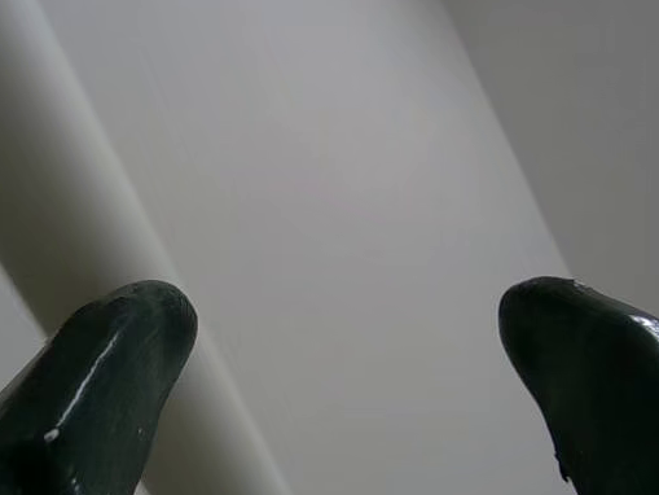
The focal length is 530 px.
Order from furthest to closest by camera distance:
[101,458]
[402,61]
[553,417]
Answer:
[402,61] > [553,417] > [101,458]

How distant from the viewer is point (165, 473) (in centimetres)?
9.9

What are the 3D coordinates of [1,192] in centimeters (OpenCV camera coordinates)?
(-5.4, -0.9, 8.2)

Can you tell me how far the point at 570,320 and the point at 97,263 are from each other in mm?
75

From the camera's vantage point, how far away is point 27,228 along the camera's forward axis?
0.275ft

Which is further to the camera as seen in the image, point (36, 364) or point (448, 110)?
point (448, 110)

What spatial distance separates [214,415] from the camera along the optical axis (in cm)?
10.0

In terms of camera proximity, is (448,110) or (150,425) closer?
(150,425)

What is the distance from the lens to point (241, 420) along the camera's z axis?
11.0 cm

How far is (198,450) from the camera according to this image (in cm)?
10.0

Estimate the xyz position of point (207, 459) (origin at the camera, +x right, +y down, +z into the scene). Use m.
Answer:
(-0.024, 0.041, 0.101)

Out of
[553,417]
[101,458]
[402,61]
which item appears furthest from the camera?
[402,61]

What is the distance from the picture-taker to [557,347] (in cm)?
8.6

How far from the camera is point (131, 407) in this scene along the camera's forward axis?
0.072m

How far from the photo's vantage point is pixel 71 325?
72 millimetres

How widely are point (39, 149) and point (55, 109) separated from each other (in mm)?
11

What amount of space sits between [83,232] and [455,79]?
2.832 ft

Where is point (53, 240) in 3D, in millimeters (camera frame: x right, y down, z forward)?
(-46, -1, 85)

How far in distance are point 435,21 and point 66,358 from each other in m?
0.920

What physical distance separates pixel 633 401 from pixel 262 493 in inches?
3.03

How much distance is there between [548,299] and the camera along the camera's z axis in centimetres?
8.8

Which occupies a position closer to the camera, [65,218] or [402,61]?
[65,218]
